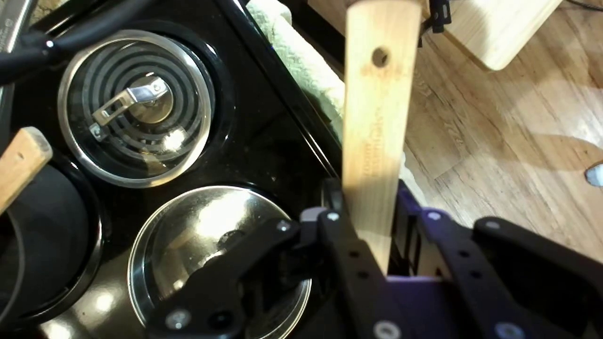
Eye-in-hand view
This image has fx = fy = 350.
**Question:** I'm wondering whether the burner at (137, 90) is less wide than 43 cm. Write 1 for yes and 0 for no.
**Answer:** 1

**Question:** which is deeper the pale wooden handle at (384, 20) or the burner at (137, 90)
**Answer:** burner

**Question:** How far is the pale wooden handle at (384, 20) away from the burner at (137, 90)? Measure in cm. A rough figure will do. Number only.
**Answer:** 32

